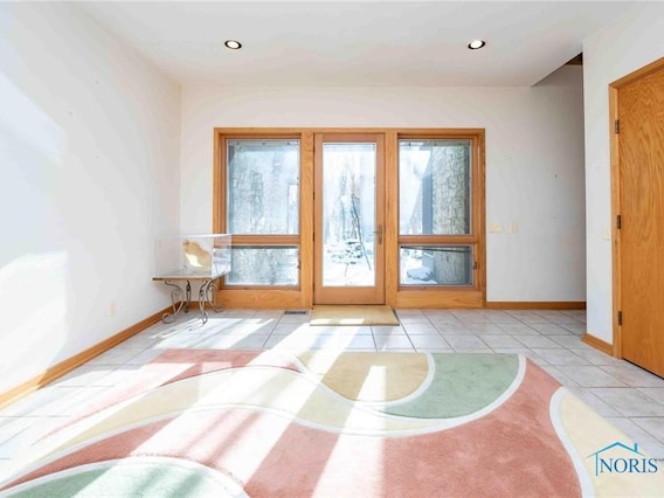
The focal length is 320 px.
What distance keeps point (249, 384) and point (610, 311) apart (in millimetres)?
2806

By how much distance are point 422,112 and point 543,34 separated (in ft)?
4.52

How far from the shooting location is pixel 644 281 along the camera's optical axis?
86.5 inches

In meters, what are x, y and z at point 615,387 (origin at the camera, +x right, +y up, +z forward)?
(1.77, -0.87, 1.92)

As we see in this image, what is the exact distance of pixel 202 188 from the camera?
3960 millimetres

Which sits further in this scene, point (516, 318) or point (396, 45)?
point (516, 318)

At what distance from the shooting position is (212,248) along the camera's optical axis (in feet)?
12.4

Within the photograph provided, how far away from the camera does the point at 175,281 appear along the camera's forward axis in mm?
3625

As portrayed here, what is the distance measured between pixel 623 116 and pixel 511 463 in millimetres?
2671

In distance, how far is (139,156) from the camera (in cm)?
315

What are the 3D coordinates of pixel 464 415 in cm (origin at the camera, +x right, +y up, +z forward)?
(69, -86, 162)

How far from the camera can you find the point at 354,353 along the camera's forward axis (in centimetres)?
250

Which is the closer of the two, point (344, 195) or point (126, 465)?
point (126, 465)

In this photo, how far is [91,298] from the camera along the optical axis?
2.53 m

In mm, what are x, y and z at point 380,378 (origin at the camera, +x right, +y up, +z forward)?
(320, -842, 2066)

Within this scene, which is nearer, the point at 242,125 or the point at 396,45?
the point at 396,45

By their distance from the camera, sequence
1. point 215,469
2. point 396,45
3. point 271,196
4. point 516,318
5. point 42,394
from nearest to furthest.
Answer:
1. point 215,469
2. point 42,394
3. point 396,45
4. point 516,318
5. point 271,196

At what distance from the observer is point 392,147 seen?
154 inches

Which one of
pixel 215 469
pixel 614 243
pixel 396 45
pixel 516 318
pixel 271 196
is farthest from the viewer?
pixel 271 196

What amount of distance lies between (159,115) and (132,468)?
3325 mm

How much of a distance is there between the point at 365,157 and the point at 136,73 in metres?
2.50

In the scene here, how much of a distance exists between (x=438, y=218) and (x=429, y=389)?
2540 mm

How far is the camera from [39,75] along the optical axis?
83.1 inches
